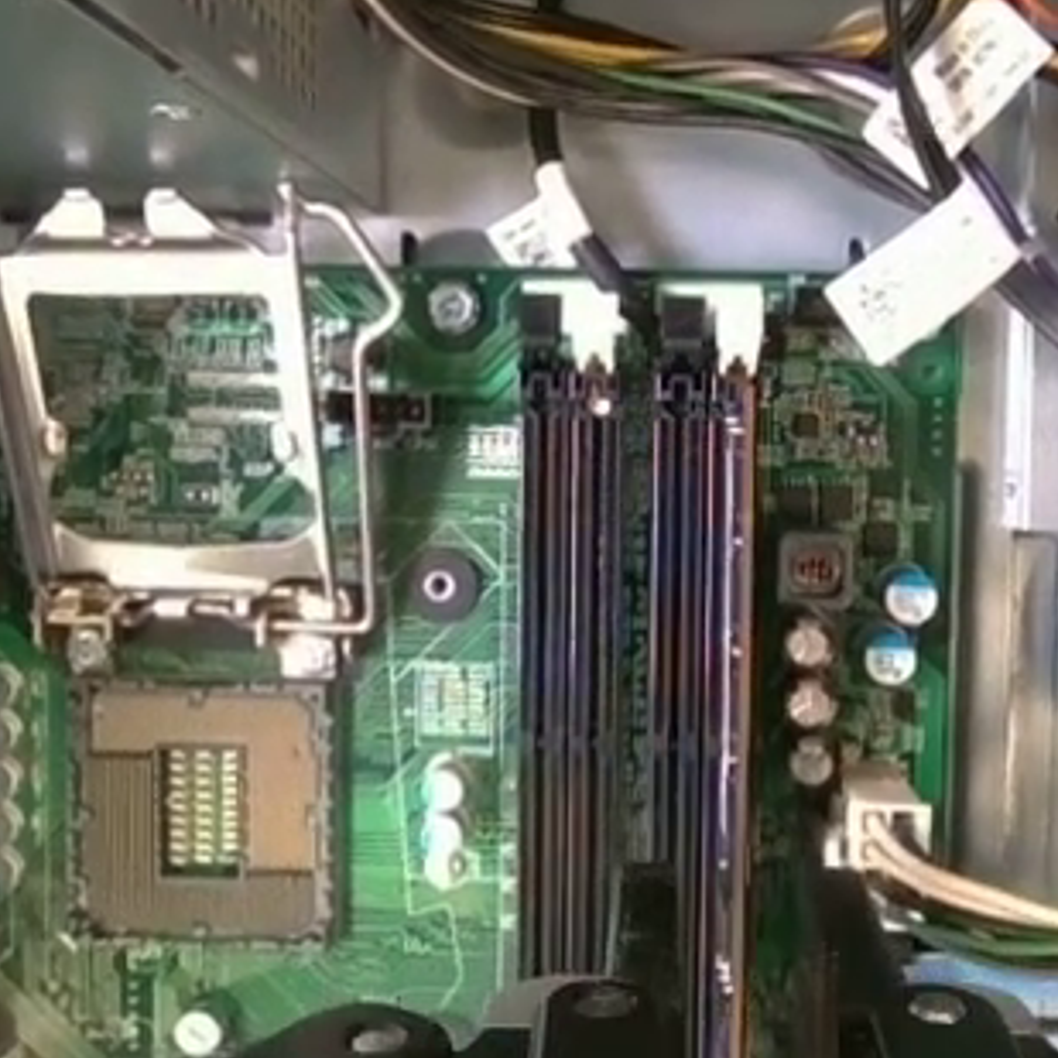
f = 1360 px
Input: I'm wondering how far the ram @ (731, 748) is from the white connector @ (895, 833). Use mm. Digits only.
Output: 27
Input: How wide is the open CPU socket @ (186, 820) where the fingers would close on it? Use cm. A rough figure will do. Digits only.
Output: 4
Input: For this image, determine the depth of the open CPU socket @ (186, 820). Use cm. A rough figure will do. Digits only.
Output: 22
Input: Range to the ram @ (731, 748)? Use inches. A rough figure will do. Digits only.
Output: 8
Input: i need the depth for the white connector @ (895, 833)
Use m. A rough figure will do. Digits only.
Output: 0.19
